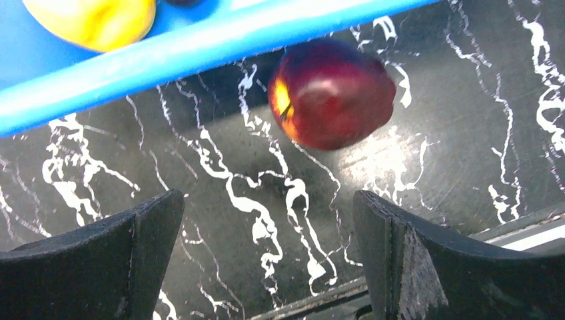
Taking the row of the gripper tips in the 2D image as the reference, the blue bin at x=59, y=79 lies above it.
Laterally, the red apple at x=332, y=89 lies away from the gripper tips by 4cm right.
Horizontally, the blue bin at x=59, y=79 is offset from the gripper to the left.
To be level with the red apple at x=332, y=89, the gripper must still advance 5cm.
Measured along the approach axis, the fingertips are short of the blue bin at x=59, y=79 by 2cm.
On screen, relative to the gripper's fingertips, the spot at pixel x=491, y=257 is lower.
